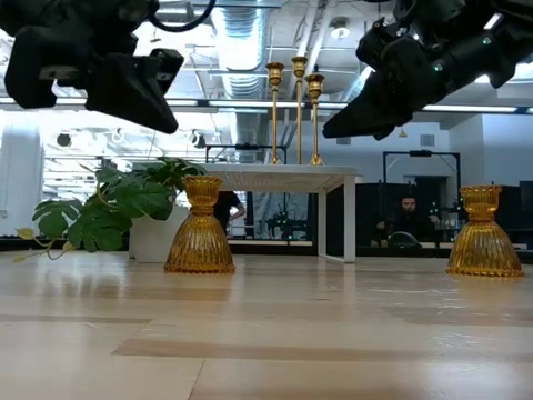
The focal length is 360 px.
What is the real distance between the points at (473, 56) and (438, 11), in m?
0.066
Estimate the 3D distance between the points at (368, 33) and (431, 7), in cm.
7.7
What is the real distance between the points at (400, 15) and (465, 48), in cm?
8.1
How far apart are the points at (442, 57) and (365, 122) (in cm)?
10.9
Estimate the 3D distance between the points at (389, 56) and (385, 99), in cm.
4.4
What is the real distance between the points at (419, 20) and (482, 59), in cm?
8.6
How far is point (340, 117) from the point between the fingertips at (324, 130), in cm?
2.7
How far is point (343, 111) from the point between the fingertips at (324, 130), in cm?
3.3
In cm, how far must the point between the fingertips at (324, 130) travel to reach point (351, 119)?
3.6
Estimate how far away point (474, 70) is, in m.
0.402
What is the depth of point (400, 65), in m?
0.341
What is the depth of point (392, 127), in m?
0.481
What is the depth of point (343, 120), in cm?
41.6
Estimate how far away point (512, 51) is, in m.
0.416
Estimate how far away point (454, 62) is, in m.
0.397
